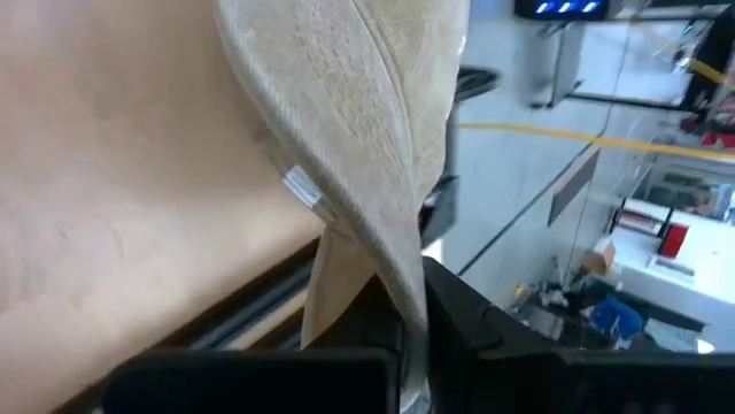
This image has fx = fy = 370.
How far away from the viewer does the tan hat at (345, 127) sit in cm? Roughly is fine. Answer: 8
How far away from the viewer does pixel (476, 59) sit in cm? Roughly is fine. Answer: 175
How far away from the viewer does pixel (102, 110) sit in cm? Roughly is fine. Answer: 17
How far away from the viewer does pixel (440, 392) sit in cm? Roughly is fine. Answer: 8
How far away from the viewer does pixel (370, 154) sit in cm? Roughly is fine. Answer: 8
How far away from the viewer does pixel (30, 275) sit in cm? Roughly is fine. Answer: 17
